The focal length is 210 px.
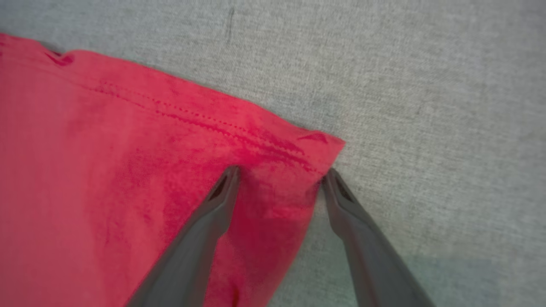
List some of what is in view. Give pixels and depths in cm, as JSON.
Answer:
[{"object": "T-shirt", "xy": [107, 170], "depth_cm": 10.7}]

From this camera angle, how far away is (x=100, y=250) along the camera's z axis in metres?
0.109

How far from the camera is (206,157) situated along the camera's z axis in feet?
0.332

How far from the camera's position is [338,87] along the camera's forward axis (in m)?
0.091

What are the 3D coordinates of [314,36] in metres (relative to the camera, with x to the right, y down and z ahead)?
(0.019, -0.052, 0.093)

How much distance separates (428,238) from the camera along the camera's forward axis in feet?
0.286

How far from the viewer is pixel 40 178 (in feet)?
0.371

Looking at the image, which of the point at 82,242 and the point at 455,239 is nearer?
the point at 455,239

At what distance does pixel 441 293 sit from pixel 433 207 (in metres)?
0.039

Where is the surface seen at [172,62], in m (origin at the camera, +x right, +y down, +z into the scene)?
(-0.048, -0.043, 0.100)

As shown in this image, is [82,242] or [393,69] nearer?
[393,69]

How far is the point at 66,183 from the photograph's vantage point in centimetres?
11.1

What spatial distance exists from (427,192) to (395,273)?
0.046 metres

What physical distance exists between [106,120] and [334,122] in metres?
0.116

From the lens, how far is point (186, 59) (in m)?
0.099

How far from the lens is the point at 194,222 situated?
2.72 inches

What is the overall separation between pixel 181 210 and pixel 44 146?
9.0 cm
